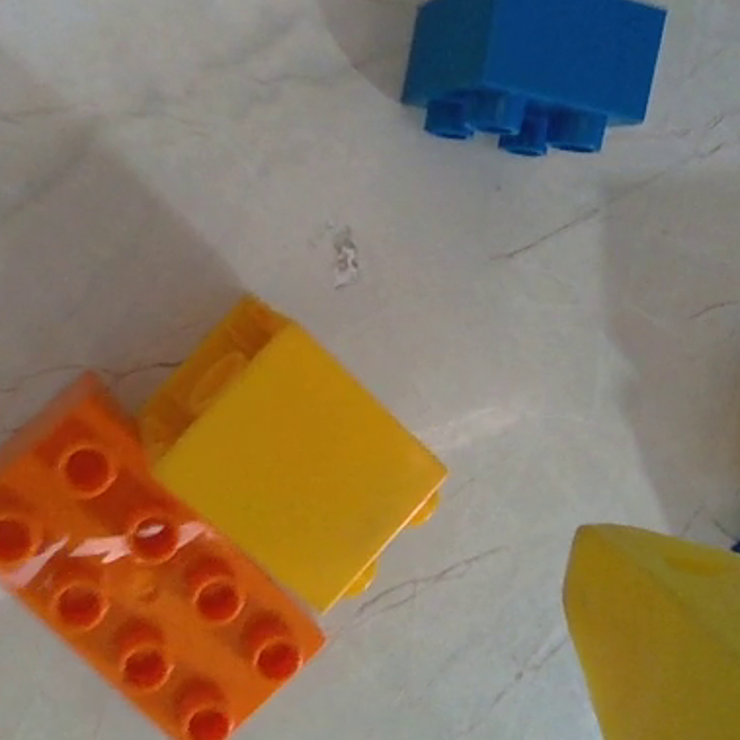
Query: If a vertical line swept across the image from right to left, which would it hit last: the orange eight-stud brick at (135, 617) or the smooth-faced yellow brick at (291, 473)?
Result: The orange eight-stud brick
Query: If the wrist camera rolled 180 degrees about its lens axis, on which side of the smooth-faced yellow brick at (291, 473) would the orange eight-stud brick at (135, 617) appear, right or left?
Result: Right
